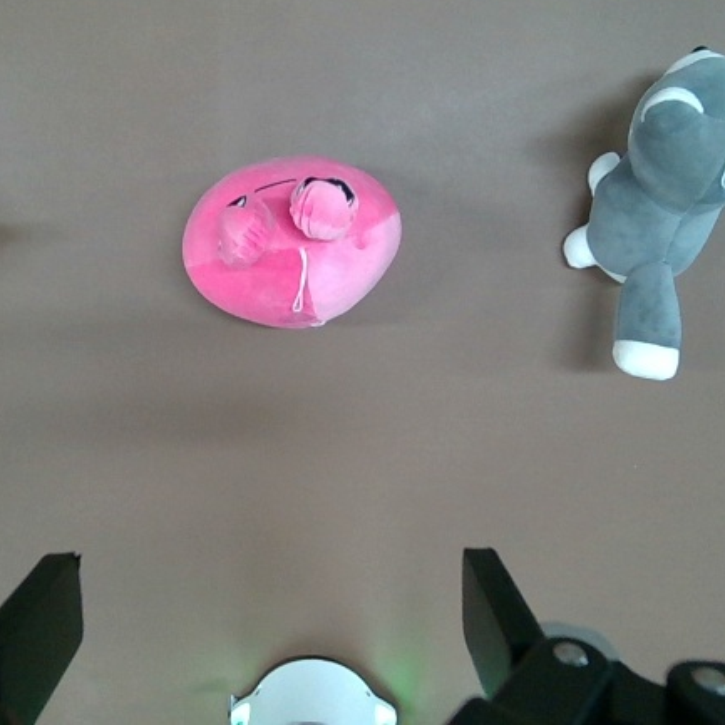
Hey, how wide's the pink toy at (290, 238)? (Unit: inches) 6.6 inches
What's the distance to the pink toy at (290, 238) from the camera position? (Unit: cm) 49.3 centimetres
